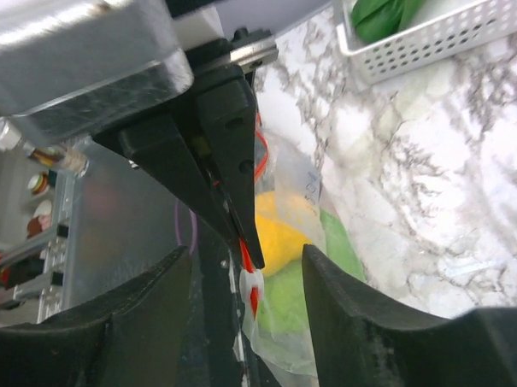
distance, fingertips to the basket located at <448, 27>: 433 millimetres
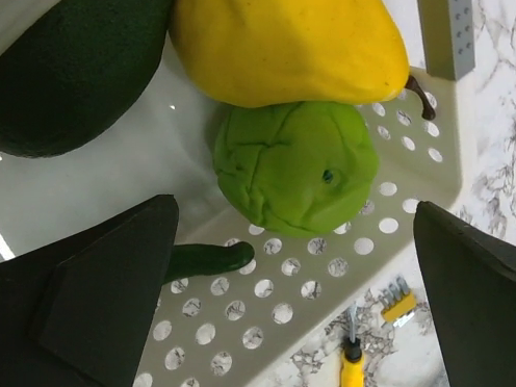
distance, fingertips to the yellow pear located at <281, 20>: 67 millimetres
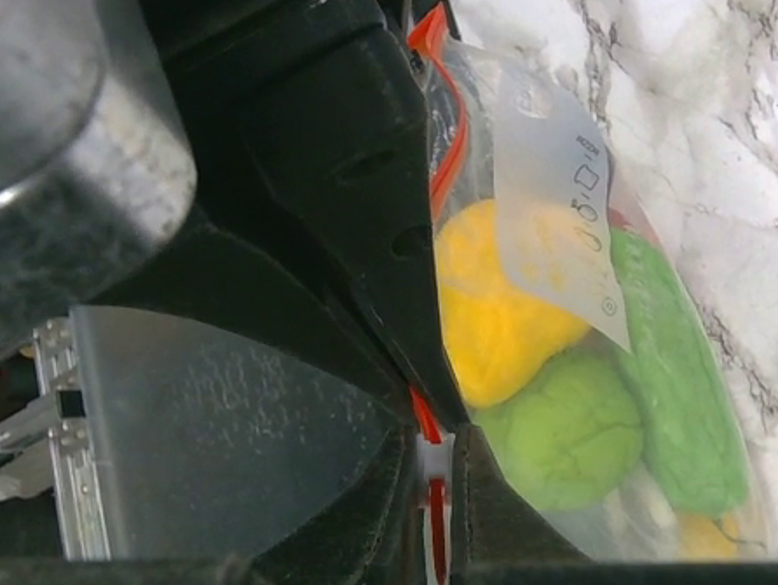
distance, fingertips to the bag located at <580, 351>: 147 millimetres
